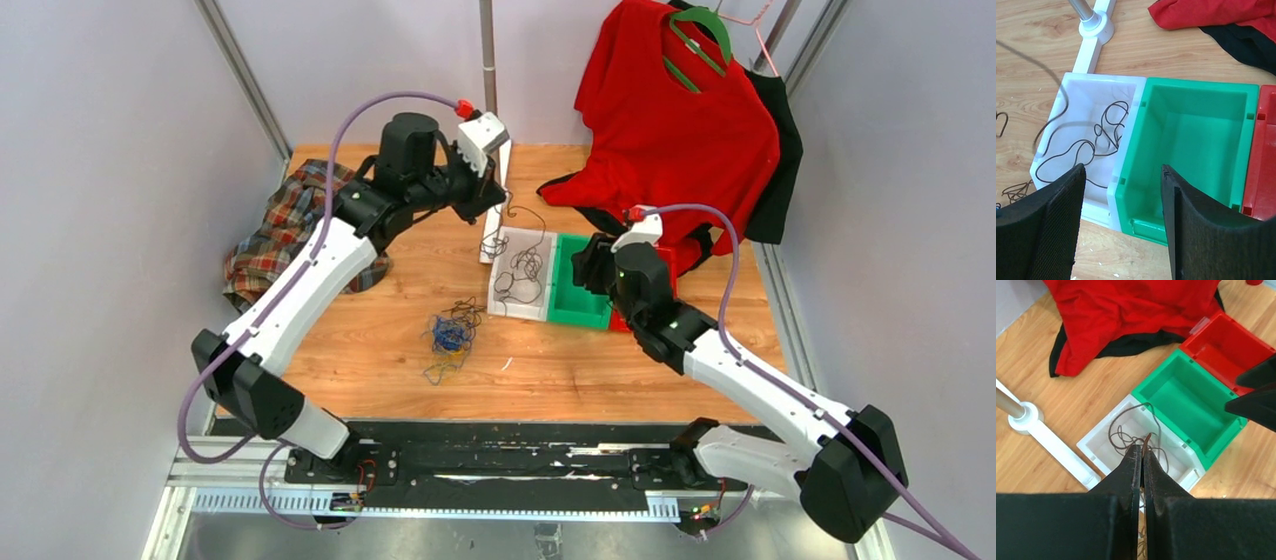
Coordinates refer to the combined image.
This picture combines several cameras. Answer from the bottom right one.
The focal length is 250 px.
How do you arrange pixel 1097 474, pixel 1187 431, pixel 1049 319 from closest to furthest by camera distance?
pixel 1097 474, pixel 1187 431, pixel 1049 319

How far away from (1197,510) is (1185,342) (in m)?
0.445

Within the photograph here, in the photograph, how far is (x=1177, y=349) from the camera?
442 millimetres

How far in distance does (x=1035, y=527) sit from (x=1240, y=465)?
47.6 centimetres

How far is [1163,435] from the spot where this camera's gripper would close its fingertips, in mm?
266

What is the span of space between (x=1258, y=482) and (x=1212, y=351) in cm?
27.7

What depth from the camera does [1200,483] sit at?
0.447m

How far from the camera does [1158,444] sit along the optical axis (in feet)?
1.512

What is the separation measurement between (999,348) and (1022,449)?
23.1 centimetres

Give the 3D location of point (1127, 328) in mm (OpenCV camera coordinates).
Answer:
(-17, -191, 527)

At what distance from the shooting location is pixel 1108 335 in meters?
0.512

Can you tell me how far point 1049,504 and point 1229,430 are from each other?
1.432ft

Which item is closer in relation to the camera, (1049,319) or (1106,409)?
(1106,409)

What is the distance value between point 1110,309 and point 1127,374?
130mm

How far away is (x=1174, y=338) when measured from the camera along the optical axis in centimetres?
51.8

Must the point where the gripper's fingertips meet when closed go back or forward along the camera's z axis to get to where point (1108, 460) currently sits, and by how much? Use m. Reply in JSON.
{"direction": "forward", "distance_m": 0.309}

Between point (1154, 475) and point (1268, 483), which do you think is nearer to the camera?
point (1154, 475)

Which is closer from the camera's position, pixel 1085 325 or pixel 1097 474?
pixel 1097 474

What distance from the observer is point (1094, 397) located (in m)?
0.503

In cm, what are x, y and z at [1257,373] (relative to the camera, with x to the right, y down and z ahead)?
(14.2, -5.5, 28.8)

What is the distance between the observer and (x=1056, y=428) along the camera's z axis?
0.483 m

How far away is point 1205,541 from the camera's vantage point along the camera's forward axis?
3.0 cm

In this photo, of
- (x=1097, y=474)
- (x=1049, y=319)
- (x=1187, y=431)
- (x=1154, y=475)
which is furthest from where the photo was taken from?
(x=1049, y=319)

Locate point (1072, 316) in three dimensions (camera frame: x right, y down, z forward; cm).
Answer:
(-13.1, -21.1, 52.1)

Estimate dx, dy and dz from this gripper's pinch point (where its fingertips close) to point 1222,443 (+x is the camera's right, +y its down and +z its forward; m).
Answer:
(0.145, 0.021, 0.282)

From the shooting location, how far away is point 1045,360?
0.530m

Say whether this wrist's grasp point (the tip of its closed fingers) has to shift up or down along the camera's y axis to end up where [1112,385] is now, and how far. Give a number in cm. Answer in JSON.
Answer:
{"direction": "up", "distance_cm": 9.0}
